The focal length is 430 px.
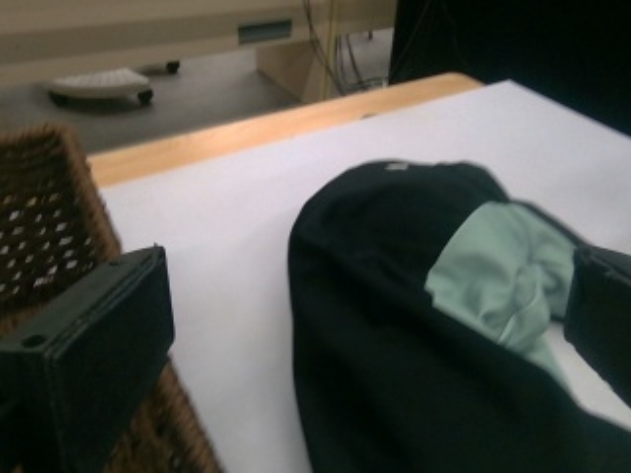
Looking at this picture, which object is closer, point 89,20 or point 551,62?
point 551,62

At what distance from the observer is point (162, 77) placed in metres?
2.014

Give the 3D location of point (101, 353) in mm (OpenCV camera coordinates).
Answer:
(-33, 18, 67)

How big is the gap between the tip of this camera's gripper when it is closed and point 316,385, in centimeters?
16.8

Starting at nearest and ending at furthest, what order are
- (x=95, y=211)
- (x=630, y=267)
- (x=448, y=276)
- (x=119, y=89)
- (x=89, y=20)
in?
1. (x=630, y=267)
2. (x=95, y=211)
3. (x=448, y=276)
4. (x=89, y=20)
5. (x=119, y=89)

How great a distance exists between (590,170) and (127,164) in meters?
0.516

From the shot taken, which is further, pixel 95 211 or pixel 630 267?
pixel 95 211

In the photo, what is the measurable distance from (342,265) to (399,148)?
0.817 ft

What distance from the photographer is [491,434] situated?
0.723 feet

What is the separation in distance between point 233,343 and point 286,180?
193mm

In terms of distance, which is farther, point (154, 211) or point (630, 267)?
point (154, 211)

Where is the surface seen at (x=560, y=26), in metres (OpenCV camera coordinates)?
(0.592, -0.507, 1.013)

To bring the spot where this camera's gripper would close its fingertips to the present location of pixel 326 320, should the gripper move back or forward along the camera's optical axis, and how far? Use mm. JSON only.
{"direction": "forward", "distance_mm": 158}

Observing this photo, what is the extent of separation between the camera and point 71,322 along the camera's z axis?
6.3 centimetres

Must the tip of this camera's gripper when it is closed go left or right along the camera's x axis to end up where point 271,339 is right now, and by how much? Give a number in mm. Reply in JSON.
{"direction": "left", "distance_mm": 42}

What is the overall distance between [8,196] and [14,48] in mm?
1187

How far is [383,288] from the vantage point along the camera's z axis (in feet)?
0.857

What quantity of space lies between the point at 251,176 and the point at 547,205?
0.974 feet

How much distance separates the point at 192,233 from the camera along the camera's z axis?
0.364 metres

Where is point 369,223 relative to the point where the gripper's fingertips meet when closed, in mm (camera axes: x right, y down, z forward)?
(26, -16, 183)

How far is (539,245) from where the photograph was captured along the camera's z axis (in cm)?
29.9

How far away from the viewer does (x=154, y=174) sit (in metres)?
0.423

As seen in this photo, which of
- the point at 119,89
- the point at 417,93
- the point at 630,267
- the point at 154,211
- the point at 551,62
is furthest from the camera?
the point at 119,89

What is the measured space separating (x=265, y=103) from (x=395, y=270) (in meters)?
1.744

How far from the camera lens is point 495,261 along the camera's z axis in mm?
253

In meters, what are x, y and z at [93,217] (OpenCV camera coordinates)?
(-0.105, -0.009, 0.203)

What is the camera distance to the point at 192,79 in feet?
6.635
